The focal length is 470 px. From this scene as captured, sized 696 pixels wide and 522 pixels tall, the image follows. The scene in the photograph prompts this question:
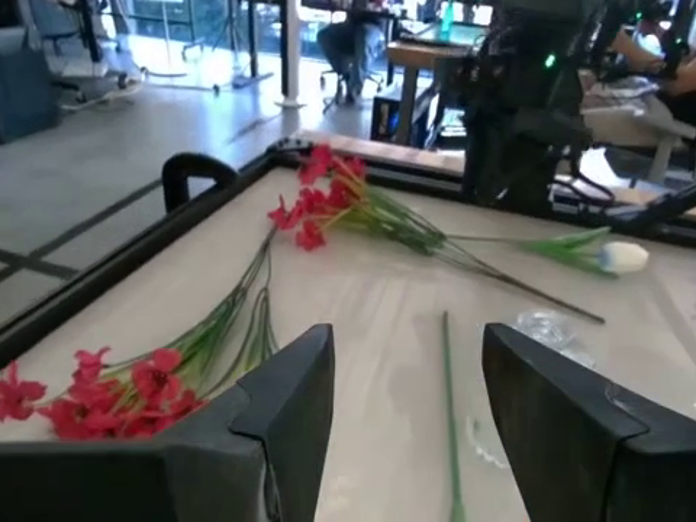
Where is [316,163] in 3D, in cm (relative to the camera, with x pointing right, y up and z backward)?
(-3.6, 11.5, -55.8)

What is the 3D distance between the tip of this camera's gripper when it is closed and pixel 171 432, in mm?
60

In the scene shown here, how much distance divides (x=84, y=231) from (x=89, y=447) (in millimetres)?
2465

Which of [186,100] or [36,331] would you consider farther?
[186,100]

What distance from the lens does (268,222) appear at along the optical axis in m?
0.564

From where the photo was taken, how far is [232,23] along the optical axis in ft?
14.230

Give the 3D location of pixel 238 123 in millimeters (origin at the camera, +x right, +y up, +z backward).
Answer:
(-844, 1059, -3671)

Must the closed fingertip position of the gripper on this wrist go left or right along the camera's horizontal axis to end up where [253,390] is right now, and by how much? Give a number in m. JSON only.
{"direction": "left", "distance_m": 0.029}

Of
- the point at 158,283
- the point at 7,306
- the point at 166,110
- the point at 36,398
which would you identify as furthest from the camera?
the point at 166,110

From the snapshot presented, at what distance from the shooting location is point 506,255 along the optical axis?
53.4cm

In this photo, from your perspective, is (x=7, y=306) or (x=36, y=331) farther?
(x=7, y=306)

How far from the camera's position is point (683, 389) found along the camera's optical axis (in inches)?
14.73

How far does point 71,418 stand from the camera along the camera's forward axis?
0.287 m

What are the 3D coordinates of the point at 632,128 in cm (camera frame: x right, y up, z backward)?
(123.5, 57.5, -197.8)

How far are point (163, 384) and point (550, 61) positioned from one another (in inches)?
15.46

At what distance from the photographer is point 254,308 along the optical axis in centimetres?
42.3

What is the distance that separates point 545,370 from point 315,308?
1.187 feet

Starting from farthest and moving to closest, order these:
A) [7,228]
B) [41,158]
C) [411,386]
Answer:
[41,158], [7,228], [411,386]

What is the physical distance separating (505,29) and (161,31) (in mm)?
4829

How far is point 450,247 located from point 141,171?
104.67 inches

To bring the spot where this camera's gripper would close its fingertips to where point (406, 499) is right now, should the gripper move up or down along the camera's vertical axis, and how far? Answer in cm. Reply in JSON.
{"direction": "down", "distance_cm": 12.5}

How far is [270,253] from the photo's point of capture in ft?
1.666

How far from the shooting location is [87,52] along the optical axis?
4050 mm

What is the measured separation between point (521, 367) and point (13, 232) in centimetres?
256.1

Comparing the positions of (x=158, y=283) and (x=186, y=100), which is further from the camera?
(x=186, y=100)

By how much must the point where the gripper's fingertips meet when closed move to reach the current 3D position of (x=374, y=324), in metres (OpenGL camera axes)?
(0.010, -0.037, -0.312)

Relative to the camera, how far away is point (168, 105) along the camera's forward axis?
12.956ft
